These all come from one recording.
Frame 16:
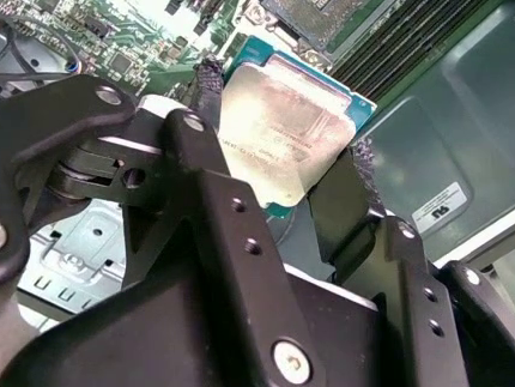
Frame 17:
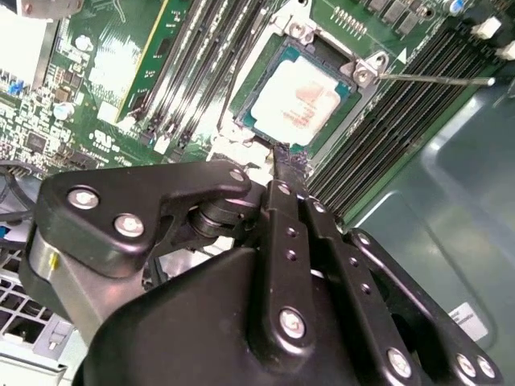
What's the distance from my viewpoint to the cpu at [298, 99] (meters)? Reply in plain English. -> The distance from the camera to the cpu at [298, 99] comes out to 0.188 meters.
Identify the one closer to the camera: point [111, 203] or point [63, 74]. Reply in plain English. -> Between point [63, 74] and point [111, 203], the nearer to the camera turns out to be point [111, 203].
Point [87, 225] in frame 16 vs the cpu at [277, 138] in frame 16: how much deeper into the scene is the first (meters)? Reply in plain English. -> Taking the cpu at [277, 138] in frame 16 as the reference, point [87, 225] in frame 16 is farther away by 0.150 meters.
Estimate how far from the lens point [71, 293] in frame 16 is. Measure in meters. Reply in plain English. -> The distance from the camera to point [71, 293] in frame 16 is 0.337 meters.
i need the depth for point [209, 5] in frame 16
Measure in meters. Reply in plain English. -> Looking through the camera, point [209, 5] in frame 16 is about 0.289 meters away.
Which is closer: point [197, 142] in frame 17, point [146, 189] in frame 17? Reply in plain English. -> Looking at point [197, 142] in frame 17 and point [146, 189] in frame 17, the camera sits closer to point [146, 189] in frame 17.
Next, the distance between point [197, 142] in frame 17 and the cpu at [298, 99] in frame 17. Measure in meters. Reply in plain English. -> A straight line from point [197, 142] in frame 17 to the cpu at [298, 99] in frame 17 would be 0.071 meters long.
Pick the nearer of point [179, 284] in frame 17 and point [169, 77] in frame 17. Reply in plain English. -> Of point [179, 284] in frame 17 and point [169, 77] in frame 17, the lower depth value goes to point [179, 284] in frame 17.
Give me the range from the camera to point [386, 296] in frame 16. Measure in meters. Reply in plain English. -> From the lens, point [386, 296] in frame 16 is about 0.099 meters away.
